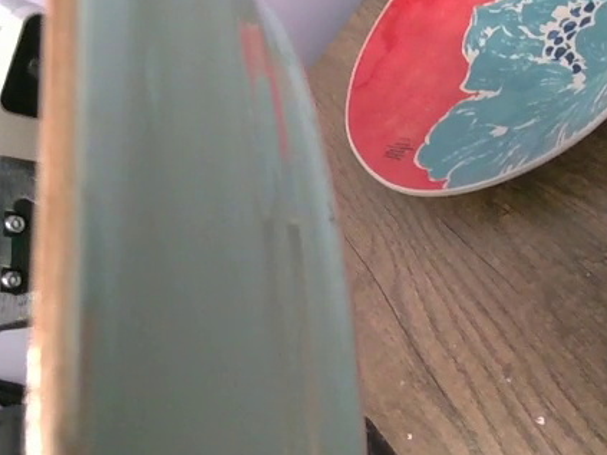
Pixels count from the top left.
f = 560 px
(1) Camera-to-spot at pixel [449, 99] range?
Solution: Approximately 37.0 cm
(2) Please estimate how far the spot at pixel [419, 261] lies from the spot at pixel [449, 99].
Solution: Approximately 10.9 cm
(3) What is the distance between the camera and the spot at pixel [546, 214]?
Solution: Approximately 30.1 cm
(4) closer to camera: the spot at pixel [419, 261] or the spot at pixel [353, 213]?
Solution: The spot at pixel [419, 261]
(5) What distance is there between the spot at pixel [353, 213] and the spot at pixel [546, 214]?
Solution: Approximately 14.3 cm
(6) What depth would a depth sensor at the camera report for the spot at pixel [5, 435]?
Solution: Approximately 36.7 cm
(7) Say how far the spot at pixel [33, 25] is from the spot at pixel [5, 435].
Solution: Approximately 28.4 cm
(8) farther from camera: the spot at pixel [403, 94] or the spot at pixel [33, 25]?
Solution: The spot at pixel [403, 94]
